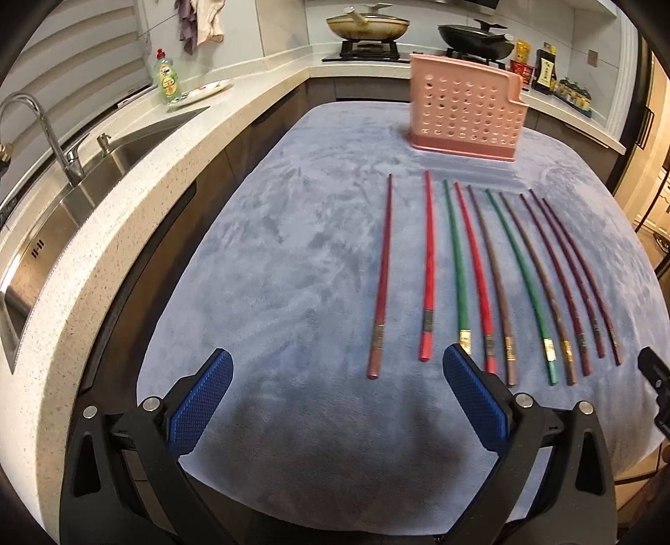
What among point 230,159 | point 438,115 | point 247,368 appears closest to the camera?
point 247,368

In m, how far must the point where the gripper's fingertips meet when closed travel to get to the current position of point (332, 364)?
0.051

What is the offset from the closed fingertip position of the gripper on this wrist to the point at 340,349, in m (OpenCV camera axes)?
(0.003, 0.020, 0.048)

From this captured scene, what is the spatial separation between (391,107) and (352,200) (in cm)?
36.2

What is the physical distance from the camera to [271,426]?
0.147 metres

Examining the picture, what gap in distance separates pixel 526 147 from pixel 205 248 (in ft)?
1.853

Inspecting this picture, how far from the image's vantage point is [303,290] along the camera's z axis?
0.211 metres

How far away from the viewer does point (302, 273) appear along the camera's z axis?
0.221 m

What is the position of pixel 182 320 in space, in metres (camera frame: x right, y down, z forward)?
(-0.138, 0.044, 0.201)

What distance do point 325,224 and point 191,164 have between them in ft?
0.657

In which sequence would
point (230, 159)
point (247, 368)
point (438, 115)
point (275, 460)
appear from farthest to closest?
point (230, 159) > point (438, 115) > point (247, 368) > point (275, 460)

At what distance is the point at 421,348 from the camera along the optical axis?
17.0cm

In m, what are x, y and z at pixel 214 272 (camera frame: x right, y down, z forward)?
(-0.118, 0.000, 0.231)

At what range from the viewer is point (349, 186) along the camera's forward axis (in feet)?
0.959

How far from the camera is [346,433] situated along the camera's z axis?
0.465 feet

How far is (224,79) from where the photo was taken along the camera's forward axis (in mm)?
645

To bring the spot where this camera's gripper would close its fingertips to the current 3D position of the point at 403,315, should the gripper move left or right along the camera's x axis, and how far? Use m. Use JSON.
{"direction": "right", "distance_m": 0.052}

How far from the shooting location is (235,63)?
607mm

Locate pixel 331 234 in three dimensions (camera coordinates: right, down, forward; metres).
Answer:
(-0.004, -0.035, 0.245)

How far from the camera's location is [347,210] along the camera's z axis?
0.873 feet

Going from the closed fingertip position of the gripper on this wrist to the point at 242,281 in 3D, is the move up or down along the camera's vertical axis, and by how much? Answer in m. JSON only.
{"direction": "up", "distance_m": 0.026}

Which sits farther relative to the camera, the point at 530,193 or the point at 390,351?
the point at 530,193

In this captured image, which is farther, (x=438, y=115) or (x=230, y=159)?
(x=230, y=159)

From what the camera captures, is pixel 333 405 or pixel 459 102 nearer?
pixel 333 405

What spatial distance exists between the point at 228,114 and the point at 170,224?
22.0 cm

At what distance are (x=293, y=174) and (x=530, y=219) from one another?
1.005 ft

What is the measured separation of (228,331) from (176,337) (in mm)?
55
